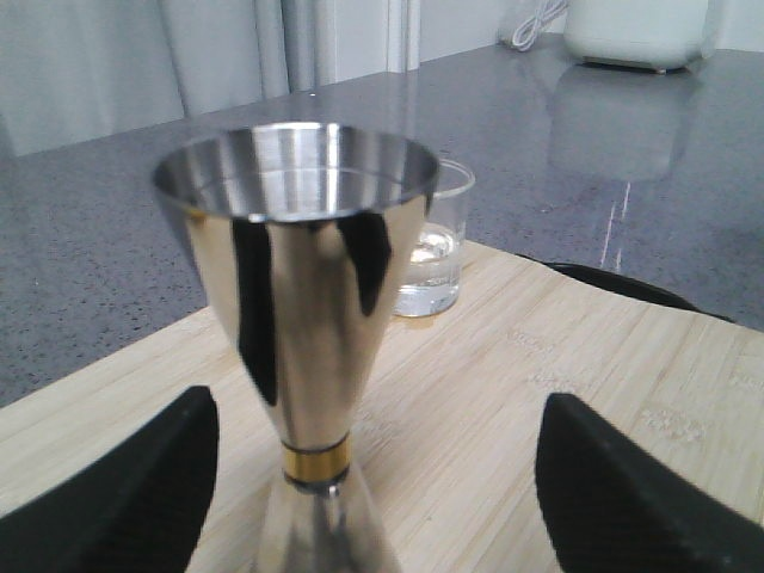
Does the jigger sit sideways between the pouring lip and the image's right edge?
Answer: yes
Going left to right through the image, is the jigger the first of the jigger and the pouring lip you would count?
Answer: no
